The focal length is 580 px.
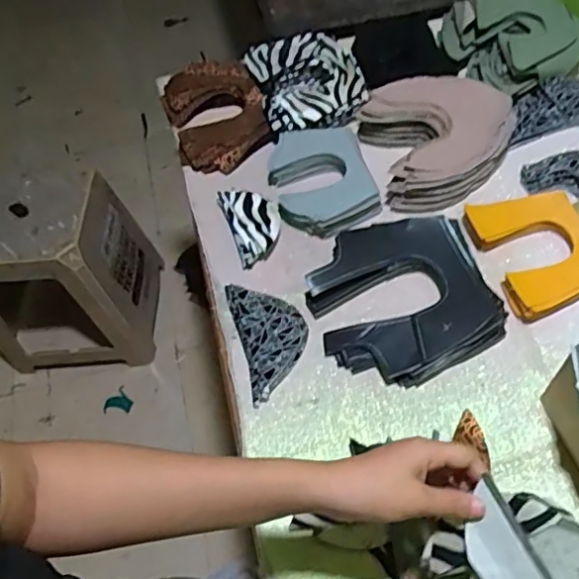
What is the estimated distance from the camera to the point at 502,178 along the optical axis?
29.61 inches

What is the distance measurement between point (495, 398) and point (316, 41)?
548mm

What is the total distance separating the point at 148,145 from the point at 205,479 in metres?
1.57

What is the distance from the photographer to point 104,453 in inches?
15.27

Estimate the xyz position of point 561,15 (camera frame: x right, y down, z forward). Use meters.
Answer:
(0.387, -0.387, 0.795)

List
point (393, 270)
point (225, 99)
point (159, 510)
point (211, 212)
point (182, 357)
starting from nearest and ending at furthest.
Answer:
point (159, 510) → point (393, 270) → point (211, 212) → point (225, 99) → point (182, 357)

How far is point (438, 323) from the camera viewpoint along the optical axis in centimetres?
58.7

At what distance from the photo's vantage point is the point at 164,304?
5.015ft

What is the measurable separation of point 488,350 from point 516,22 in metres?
0.49

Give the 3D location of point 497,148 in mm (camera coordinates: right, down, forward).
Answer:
(255, -171, 688)

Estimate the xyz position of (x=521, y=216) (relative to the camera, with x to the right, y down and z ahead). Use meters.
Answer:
(0.277, -0.086, 0.664)

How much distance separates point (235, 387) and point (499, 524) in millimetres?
304

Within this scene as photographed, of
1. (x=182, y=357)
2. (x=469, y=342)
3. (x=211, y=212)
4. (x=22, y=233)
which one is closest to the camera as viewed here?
(x=469, y=342)

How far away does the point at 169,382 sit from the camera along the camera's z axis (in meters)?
1.42

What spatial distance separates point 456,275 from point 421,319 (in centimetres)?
6.6

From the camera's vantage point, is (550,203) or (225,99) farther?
(225,99)

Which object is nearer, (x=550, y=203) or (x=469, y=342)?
(x=469, y=342)

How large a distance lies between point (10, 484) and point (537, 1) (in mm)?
851

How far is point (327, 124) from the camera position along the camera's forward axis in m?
0.78

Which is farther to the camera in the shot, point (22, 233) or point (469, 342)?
point (22, 233)

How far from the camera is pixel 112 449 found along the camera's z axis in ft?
1.28

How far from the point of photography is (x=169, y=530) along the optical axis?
38.6 cm

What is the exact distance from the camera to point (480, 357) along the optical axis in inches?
23.21
